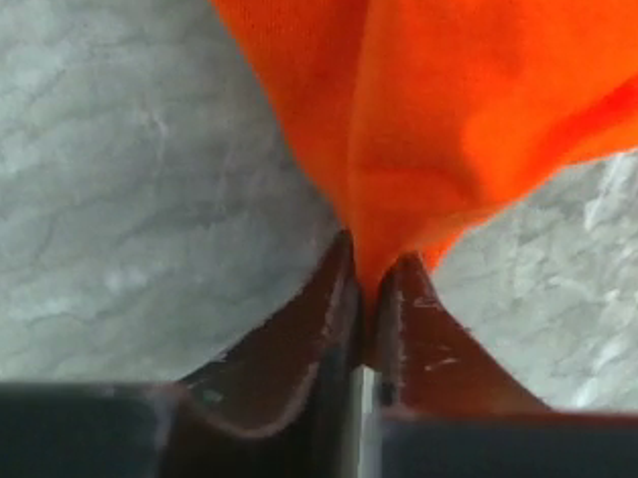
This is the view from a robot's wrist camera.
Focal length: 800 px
- Of the spot at pixel <527, 64> and the spot at pixel <271, 389>, which sits deeper in the scene?
- The spot at pixel <527, 64>.
- What's the depth to the spot at pixel <259, 114>?
- 14.6 cm.
- Say which is more distant from the camera: the spot at pixel <571, 55> or the spot at pixel <139, 373>.
- The spot at pixel <139, 373>.
- How far into the scene is the spot at pixel <395, 277>, counting from the camera?
- 12.0 cm.
- From this vantage point, how far off is the spot at pixel <342, 25>?
- 12.9 cm.
